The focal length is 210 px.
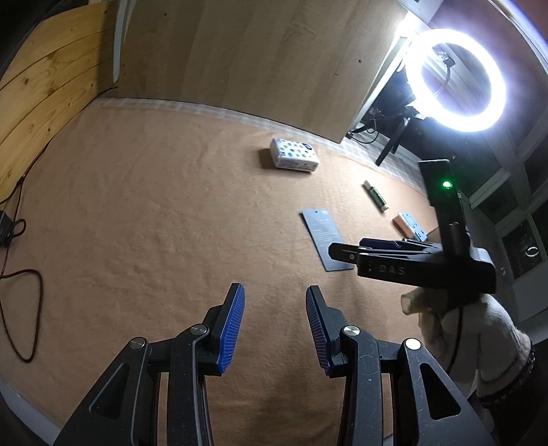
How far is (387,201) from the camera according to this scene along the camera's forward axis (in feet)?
1.292

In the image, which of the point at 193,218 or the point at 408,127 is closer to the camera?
the point at 193,218

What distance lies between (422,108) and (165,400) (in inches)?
27.52

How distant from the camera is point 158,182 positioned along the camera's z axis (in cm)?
23.9

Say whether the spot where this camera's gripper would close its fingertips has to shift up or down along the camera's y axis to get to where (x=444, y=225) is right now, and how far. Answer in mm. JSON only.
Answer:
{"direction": "up", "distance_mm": 41}

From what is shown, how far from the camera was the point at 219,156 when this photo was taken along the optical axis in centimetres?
29.6

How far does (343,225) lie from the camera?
0.307m

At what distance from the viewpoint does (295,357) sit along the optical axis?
190 millimetres

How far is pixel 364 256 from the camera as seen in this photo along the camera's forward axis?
0.161m

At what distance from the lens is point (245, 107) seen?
0.379 m

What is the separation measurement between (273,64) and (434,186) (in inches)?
14.53

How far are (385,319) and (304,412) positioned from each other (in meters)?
0.166

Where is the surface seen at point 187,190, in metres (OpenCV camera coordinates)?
(-0.112, -0.056, 0.249)

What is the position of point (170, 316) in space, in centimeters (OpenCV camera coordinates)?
(-9.9, 7.8, 17.1)

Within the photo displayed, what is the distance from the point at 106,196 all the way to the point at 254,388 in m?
0.278

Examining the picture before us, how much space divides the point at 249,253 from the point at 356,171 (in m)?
0.304

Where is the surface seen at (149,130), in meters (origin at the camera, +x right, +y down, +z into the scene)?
(-0.213, -0.176, 0.280)

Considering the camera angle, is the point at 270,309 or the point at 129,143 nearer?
the point at 270,309

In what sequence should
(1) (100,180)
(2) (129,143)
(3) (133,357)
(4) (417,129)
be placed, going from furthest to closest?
(4) (417,129) > (2) (129,143) > (1) (100,180) > (3) (133,357)

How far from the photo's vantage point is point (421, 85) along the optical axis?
1.025 feet

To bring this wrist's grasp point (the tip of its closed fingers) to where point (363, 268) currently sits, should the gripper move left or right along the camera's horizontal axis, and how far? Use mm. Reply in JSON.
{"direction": "right", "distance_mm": 73}

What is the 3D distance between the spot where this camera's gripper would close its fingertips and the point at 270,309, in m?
0.090

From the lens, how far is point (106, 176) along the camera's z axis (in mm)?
214

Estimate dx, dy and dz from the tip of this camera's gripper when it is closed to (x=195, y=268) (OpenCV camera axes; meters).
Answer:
(-0.082, 0.000, 0.074)

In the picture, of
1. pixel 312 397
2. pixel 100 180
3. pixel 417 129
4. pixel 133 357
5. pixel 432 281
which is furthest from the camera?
pixel 417 129

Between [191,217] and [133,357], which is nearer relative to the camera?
[133,357]

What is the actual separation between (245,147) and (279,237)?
0.564ft
